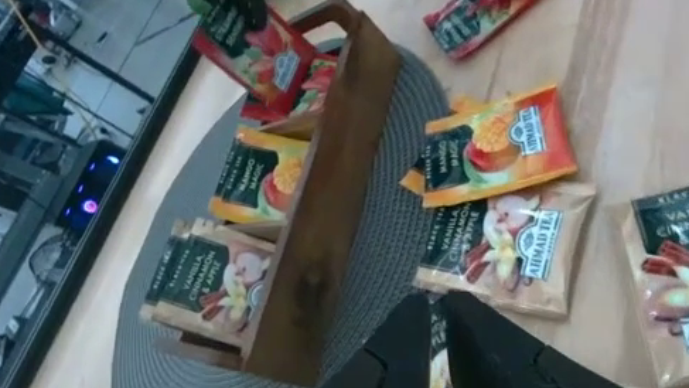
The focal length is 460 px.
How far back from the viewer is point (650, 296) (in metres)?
0.162

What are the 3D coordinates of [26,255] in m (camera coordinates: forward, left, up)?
(2.711, 1.769, -0.351)

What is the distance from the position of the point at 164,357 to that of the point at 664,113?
1.284 ft

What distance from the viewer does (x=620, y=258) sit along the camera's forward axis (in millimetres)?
176

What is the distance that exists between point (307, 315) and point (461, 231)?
0.331ft

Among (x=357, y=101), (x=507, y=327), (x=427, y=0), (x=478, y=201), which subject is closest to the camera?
(x=507, y=327)

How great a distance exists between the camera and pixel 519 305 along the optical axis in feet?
0.638

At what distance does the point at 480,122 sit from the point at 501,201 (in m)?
0.051

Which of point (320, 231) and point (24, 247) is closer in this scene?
point (320, 231)

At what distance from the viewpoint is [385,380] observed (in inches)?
2.46

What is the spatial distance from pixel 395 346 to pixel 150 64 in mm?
3772

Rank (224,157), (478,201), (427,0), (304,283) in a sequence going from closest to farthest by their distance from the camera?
(478,201) < (304,283) < (427,0) < (224,157)

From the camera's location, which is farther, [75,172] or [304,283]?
[75,172]

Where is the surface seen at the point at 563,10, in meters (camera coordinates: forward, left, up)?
(0.259, -0.127, 0.106)

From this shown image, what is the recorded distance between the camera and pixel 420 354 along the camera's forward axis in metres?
0.070

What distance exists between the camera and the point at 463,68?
0.296m

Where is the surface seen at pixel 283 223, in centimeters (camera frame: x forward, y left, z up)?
(26.9, 3.4, -1.7)

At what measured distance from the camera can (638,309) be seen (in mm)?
162

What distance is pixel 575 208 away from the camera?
196 millimetres

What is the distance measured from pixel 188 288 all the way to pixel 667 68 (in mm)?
284

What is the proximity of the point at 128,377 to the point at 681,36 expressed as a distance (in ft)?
1.552

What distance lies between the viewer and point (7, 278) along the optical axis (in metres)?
2.632
